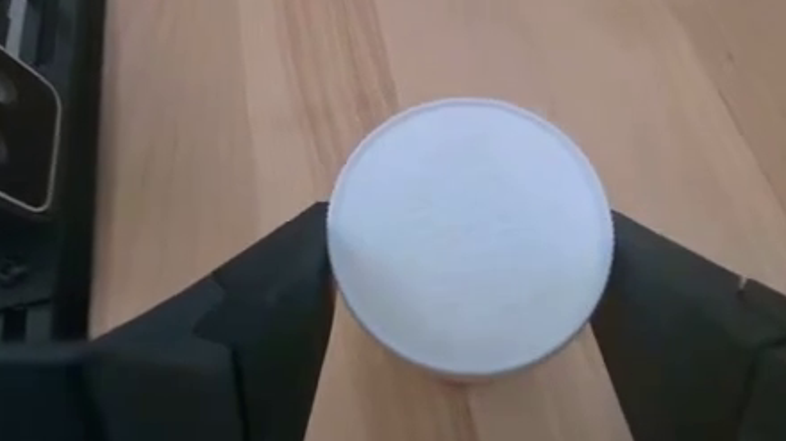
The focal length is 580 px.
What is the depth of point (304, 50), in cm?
19.2
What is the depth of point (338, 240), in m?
0.101
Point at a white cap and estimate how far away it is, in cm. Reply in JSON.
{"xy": [472, 229], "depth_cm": 10.6}
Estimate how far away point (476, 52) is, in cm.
18.6
